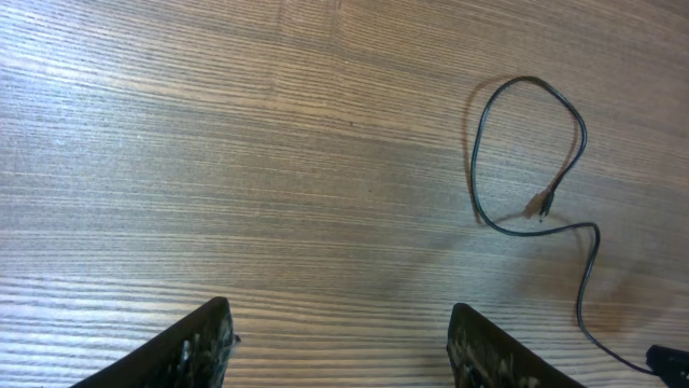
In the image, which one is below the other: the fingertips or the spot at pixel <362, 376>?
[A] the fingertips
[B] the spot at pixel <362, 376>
[B]
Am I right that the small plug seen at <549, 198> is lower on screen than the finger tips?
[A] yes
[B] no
[B]
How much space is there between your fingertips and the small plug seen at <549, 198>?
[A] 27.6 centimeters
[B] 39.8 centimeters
[A]
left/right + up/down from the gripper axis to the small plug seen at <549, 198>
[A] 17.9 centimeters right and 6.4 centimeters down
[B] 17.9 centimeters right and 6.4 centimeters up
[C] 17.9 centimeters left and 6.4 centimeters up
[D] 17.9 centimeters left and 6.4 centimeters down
[A]
